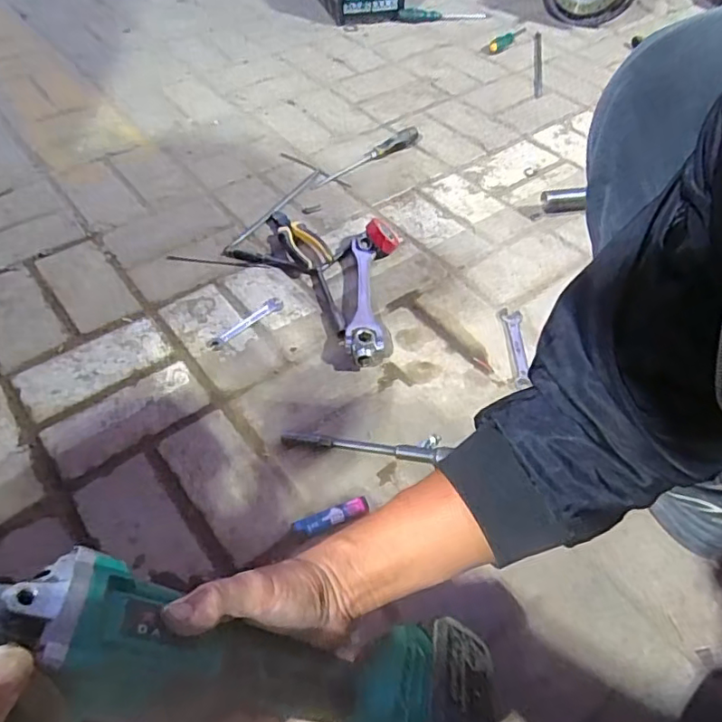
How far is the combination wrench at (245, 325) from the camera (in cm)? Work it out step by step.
Edges: (207, 345), (281, 300)
Real size across the line of sight ≈ 11.7 cm
Apparent size = √((281 - 207)² + (345 - 300)²) = 87 px
Focal length ≈ 570 px
Depth = focal length × real size / apparent size = 570 × 11.7 / 87 = 76.7 cm
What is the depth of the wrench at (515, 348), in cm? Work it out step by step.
Edges: (506, 307), (526, 388)
Real size across the line of sight ≈ 11.0 cm
Apparent size = √((526 - 506)² + (388 - 307)²) = 83 px
Depth = focal length × real size / apparent size = 570 × 11.0 / 83 = 75.5 cm
